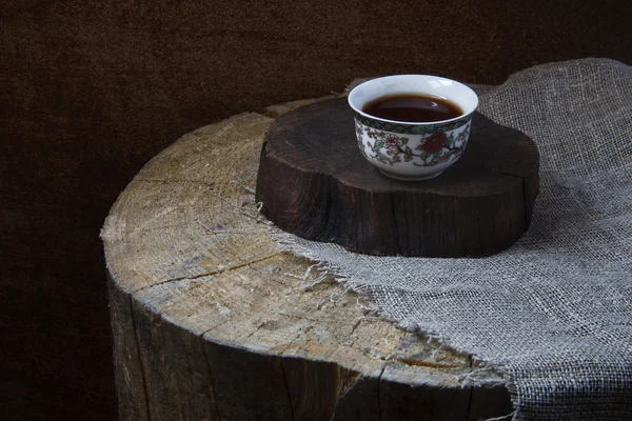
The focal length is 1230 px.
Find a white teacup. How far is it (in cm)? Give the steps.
Position in the image: (413, 136)
Opposite edges: (356, 128), (471, 124)
Size in pixels = sqrt((471 - 356)**2 + (128 - 124)**2) = 115 px
True size ~ 6.9 cm
Depth = focal length * true size / size in pixels = 1230 * 6.9 / 115 = 73.8 cm
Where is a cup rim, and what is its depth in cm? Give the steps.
Position in the image: (413, 122)
Opposite edges: (347, 99), (477, 102)
Size in pixels = sqrt((477 - 347)**2 + (102 - 99)**2) = 130 px
True size ~ 7.9 cm
Depth = focal length * true size / size in pixels = 1230 * 7.9 / 130 = 74.7 cm
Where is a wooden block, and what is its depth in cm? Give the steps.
Position in the image: (386, 205)
Opposite edges: (259, 174), (533, 205)
Size in pixels = sqrt((533 - 259)**2 + (205 - 174)**2) = 276 px
True size ~ 17.0 cm
Depth = focal length * true size / size in pixels = 1230 * 17.0 / 276 = 75.8 cm
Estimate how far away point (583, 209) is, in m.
0.802
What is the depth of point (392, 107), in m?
0.767
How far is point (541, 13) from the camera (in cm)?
96.0
